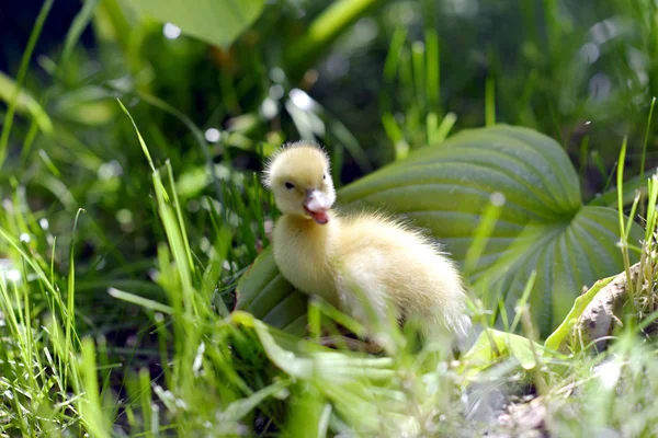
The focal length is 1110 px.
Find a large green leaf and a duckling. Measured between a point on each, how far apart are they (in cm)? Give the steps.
Large green leaf: pixel (518, 231), depth ≈ 51.9 cm
Duckling: pixel (358, 253), depth ≈ 47.3 cm
Gap across the image ≈ 7.7 cm
Depth gap = 51.9 - 47.3 = 4.6 cm
Straight-line distance = sqrt(gap across the image^2 + depth gap^2) = sqrt(7.7^2 + 4.6^2) = 9.0 cm
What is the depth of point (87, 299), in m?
0.57
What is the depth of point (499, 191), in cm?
52.0
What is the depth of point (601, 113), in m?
0.69
